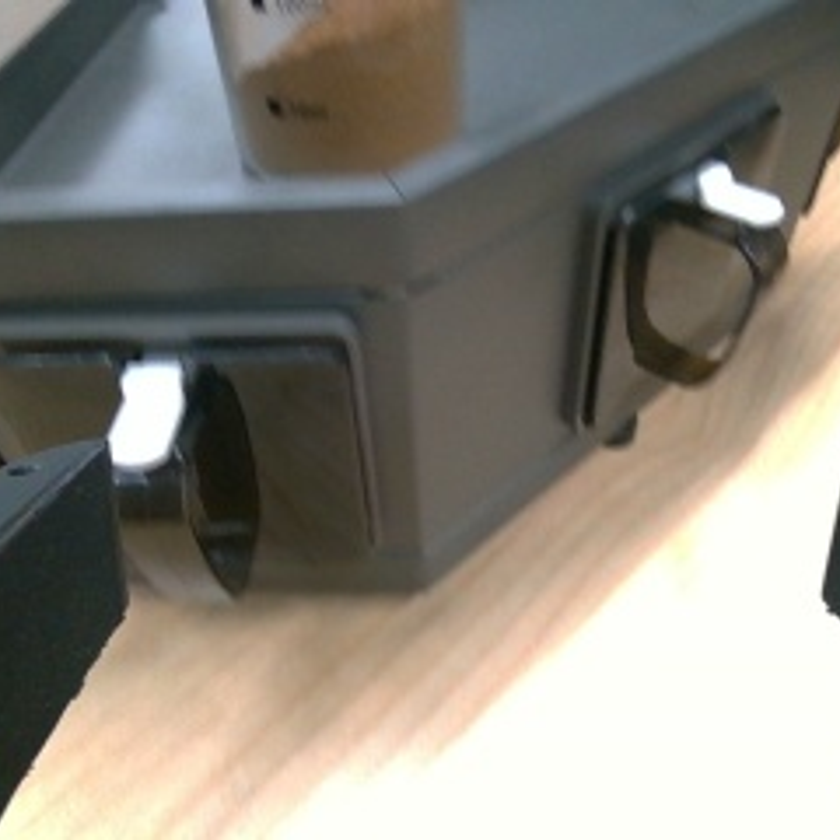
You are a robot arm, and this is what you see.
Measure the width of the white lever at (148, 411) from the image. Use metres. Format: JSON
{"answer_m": 0.010}
